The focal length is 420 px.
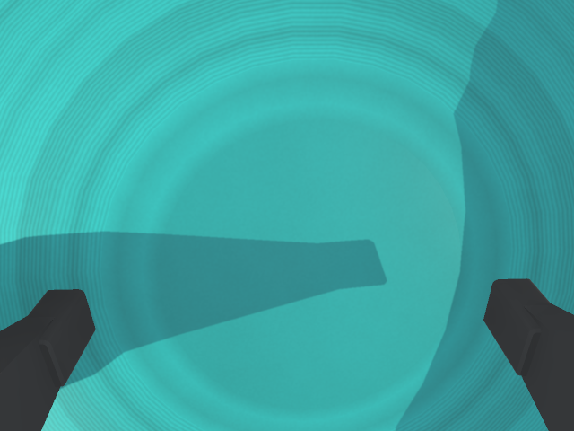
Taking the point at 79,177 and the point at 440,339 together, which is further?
the point at 440,339

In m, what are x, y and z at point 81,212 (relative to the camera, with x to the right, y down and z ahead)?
(-0.044, -0.001, 0.090)

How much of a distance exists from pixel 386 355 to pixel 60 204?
0.084 metres

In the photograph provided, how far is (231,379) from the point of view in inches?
4.17

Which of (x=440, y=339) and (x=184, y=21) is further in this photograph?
(x=440, y=339)

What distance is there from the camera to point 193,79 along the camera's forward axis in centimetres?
8.7

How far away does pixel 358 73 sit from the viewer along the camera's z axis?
0.092 meters

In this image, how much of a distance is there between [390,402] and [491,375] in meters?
0.027

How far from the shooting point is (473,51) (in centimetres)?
8.8

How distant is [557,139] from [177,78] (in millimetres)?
82

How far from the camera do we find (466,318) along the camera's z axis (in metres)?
0.108

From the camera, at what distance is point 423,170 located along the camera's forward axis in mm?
98

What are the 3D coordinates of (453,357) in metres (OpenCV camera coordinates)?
(0.043, 0.037, 0.110)

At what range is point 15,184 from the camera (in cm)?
8.2

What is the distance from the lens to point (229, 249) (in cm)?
9.8

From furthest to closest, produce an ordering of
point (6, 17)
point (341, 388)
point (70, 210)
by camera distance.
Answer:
point (341, 388), point (70, 210), point (6, 17)
